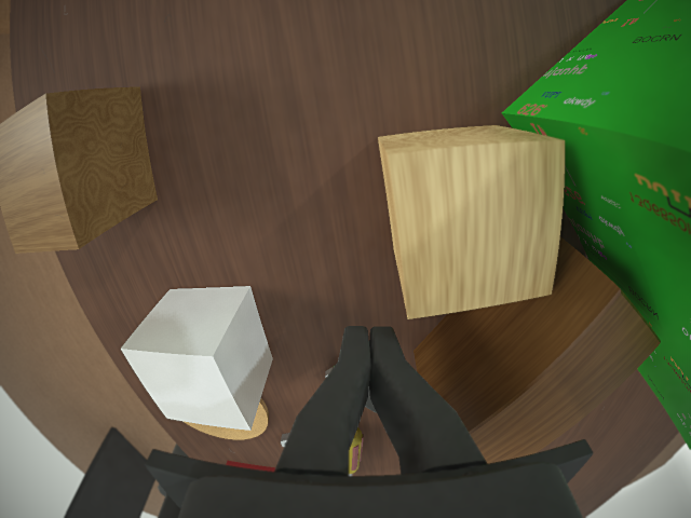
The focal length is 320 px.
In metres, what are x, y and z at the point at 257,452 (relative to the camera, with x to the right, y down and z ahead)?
(-0.074, 0.163, 0.223)

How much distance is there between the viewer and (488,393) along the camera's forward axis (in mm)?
95

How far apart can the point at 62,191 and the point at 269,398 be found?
165mm

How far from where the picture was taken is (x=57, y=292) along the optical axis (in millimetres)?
1069

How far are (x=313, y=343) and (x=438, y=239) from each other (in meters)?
0.103

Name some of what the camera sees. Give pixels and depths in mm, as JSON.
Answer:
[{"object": "cube", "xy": [473, 215], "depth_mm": 75}, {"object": "block", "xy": [537, 358], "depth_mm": 84}]

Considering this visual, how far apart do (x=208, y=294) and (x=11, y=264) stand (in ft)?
6.454

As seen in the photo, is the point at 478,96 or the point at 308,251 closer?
the point at 478,96

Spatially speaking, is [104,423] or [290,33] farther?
[104,423]

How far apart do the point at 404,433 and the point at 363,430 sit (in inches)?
5.44

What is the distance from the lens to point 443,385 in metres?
0.121

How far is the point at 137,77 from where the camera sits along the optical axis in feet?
0.329

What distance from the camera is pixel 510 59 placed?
0.093m

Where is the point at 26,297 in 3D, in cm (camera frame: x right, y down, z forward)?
(-179.9, 21.6, 111.7)

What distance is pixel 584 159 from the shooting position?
0.069m

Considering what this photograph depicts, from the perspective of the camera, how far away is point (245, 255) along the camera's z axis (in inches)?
5.42

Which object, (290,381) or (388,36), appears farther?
(290,381)

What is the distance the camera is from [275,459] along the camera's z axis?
22.6cm
